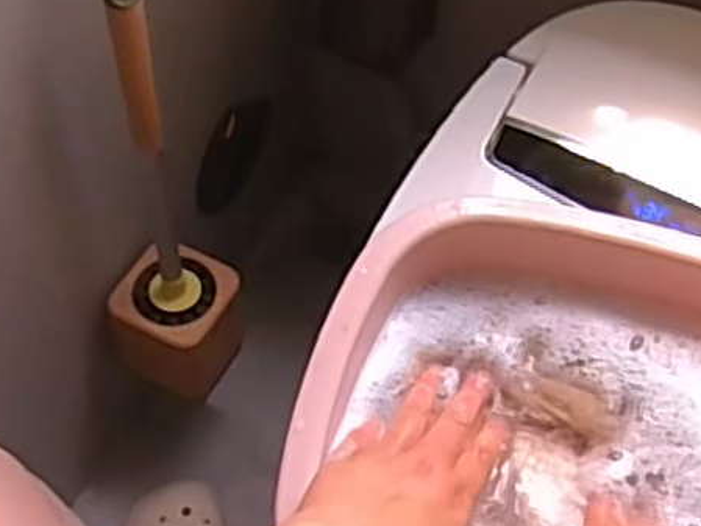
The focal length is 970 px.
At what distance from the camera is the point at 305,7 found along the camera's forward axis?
1.02 m

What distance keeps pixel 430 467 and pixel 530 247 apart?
0.510ft

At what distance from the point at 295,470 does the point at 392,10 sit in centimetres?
56.9

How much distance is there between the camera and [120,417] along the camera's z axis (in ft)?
3.48

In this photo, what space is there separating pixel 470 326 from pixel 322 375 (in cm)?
11.1

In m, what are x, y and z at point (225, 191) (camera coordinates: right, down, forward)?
(-0.142, -0.083, 1.129)

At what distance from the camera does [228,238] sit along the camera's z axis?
1.13 metres

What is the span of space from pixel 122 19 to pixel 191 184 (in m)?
0.36

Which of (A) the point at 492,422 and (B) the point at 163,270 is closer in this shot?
(A) the point at 492,422

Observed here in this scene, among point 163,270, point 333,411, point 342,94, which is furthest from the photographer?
point 342,94

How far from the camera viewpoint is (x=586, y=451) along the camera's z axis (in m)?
0.59

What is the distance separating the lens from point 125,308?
36.42 inches

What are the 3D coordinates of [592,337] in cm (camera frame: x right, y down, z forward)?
(15.3, 4.7, 60.4)

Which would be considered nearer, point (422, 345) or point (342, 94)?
point (422, 345)

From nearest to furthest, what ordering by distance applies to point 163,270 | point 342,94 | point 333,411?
point 333,411 → point 163,270 → point 342,94

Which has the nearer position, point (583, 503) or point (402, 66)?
point (583, 503)

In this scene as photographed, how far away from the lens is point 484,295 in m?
0.62

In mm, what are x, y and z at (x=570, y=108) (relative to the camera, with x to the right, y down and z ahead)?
(173, -121, 753)

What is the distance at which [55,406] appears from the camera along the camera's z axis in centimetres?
96.5

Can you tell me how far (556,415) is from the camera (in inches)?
23.52

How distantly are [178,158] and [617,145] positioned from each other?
433 millimetres

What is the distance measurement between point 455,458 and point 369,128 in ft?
1.83

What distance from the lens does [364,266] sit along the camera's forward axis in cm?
58.1
